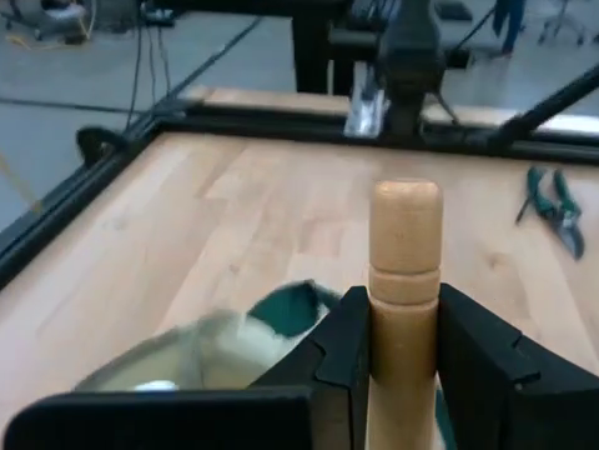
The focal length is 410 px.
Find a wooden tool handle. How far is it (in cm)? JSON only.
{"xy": [406, 231], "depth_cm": 8.2}
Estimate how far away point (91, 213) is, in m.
0.454
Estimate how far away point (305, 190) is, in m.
0.507
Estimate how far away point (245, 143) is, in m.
0.590
